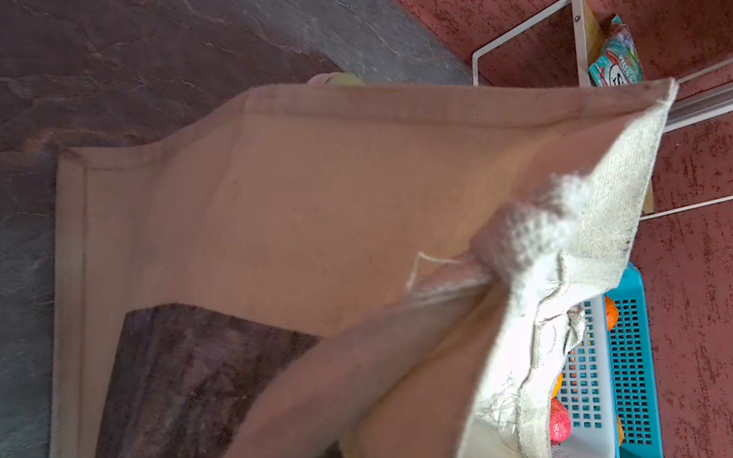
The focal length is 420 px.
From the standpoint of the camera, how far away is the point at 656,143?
104mm

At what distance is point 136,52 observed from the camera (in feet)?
1.014

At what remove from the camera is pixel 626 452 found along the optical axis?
0.685m

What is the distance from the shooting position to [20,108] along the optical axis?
0.850 ft

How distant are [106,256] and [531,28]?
1.859 ft

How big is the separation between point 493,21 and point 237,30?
368mm

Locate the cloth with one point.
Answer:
(316, 184)

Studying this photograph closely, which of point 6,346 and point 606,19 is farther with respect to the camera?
point 606,19

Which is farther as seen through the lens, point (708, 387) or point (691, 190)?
point (691, 190)

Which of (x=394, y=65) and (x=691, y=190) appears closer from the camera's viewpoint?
(x=394, y=65)

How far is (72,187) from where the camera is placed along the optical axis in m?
0.264

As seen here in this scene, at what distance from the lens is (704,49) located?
1.999 ft

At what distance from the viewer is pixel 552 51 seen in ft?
2.026

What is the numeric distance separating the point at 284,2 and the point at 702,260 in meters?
0.772

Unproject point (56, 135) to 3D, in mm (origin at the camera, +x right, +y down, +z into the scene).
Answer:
(-173, -47, 266)

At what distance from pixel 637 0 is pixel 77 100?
615 mm

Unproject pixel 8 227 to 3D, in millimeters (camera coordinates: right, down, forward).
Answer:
(-183, 1, 242)

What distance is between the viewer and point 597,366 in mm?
536
